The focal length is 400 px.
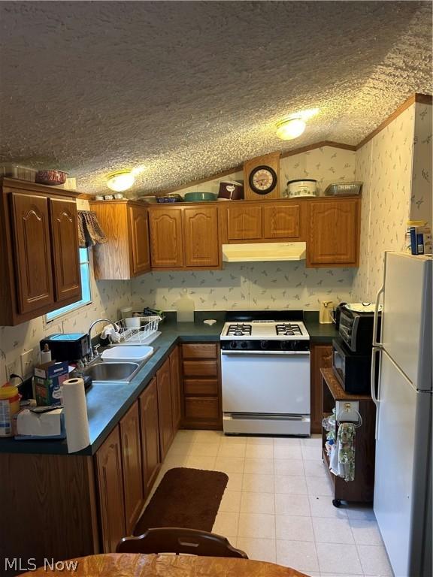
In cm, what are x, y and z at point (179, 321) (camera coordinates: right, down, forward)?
(-38, 34, 409)

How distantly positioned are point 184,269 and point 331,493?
7.23 feet

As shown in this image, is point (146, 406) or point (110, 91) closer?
point (110, 91)

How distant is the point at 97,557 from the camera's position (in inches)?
48.7

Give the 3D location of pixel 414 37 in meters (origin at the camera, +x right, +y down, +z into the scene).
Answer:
(0.79, -1.00, 1.59)

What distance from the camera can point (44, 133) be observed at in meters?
1.61

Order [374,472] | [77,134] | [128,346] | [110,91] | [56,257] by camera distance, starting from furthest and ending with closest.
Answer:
[128,346] > [374,472] > [56,257] > [77,134] > [110,91]

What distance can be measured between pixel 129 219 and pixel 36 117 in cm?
185

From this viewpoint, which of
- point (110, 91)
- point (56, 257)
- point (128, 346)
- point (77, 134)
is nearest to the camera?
point (110, 91)

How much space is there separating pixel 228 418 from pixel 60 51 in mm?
3019

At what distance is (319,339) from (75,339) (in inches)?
76.8

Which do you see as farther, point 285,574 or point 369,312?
point 369,312

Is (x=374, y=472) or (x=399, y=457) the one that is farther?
(x=374, y=472)

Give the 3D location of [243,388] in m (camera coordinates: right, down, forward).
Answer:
(0.24, 0.85, 3.43)

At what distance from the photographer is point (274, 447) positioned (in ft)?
10.9

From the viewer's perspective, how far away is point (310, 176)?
149 inches

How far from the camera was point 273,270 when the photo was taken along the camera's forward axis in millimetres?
3963

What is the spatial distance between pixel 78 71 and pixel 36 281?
3.29 feet

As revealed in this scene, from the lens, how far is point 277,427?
3445mm

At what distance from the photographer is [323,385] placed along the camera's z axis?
3.07 m

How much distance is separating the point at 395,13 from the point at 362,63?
0.45 meters

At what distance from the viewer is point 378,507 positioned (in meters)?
2.29

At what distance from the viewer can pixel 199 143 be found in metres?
2.54
